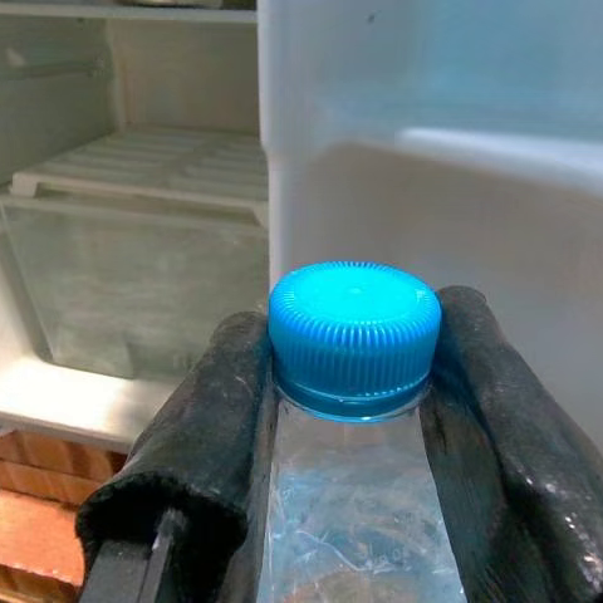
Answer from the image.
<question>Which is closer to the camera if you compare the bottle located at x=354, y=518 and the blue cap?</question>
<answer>Pretty sure it's the blue cap.</answer>
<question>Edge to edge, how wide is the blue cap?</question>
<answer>Around 1.0 in, I'd say.</answer>
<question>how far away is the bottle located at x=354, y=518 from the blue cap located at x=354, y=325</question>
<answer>Somewhere around 1.9 in.</answer>
